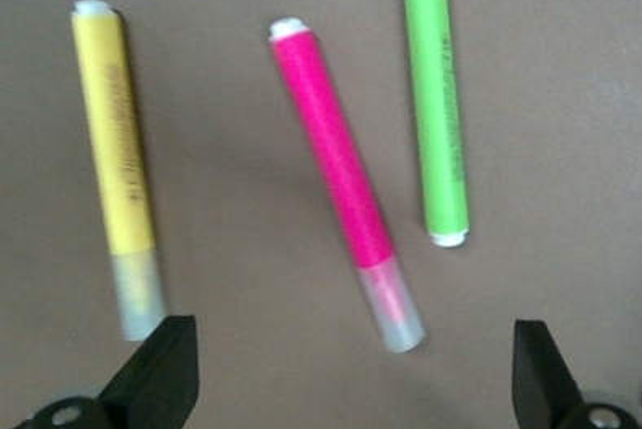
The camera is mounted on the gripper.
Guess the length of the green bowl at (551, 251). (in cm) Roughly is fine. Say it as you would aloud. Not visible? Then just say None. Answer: None
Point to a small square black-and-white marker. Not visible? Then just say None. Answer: None
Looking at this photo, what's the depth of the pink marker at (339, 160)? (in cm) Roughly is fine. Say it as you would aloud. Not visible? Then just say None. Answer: Twenty-three centimetres
